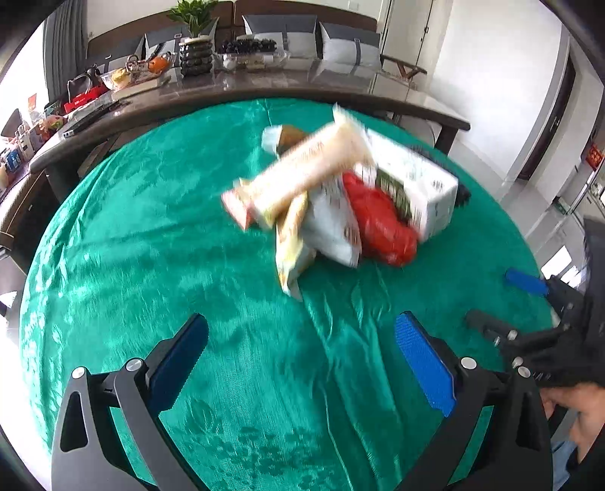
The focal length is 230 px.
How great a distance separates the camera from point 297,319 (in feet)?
0.458

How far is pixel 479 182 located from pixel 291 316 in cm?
193.6

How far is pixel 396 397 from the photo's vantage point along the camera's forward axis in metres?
0.114

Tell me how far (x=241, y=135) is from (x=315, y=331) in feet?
0.891

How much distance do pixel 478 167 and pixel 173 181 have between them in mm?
2339

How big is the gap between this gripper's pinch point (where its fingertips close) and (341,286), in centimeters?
4.0

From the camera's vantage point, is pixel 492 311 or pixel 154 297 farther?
pixel 492 311

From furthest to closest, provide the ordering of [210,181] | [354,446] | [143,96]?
[143,96] → [210,181] → [354,446]

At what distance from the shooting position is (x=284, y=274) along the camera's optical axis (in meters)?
0.143

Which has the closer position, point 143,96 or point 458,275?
point 458,275

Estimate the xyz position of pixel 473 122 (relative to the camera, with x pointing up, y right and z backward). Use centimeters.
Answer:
(139.6, 182.5, -166.0)

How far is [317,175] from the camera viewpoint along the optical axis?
0.132 meters

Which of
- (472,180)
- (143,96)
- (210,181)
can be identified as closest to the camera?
(210,181)

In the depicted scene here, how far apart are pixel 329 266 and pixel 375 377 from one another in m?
0.083

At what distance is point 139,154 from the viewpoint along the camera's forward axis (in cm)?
24.5

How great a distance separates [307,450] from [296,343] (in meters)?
0.065

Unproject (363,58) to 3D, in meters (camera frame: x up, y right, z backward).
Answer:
(1.641, 0.511, -1.382)

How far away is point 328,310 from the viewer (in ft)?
0.473

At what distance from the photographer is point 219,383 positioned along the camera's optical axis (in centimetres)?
11.1

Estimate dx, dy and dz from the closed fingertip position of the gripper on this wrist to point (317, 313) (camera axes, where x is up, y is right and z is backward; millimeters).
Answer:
(-3, 10, -13)

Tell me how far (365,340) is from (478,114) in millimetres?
2757

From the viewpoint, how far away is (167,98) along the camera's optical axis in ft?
1.095

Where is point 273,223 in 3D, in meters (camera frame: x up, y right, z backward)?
(0.022, -0.021, -0.172)

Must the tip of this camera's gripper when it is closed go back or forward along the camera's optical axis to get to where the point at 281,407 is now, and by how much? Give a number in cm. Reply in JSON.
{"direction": "back", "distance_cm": 2.4}

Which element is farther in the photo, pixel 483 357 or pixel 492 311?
pixel 492 311

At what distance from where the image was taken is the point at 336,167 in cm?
12.9

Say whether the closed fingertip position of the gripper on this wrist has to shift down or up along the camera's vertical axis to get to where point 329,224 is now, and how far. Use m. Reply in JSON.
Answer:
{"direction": "up", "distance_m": 0.053}
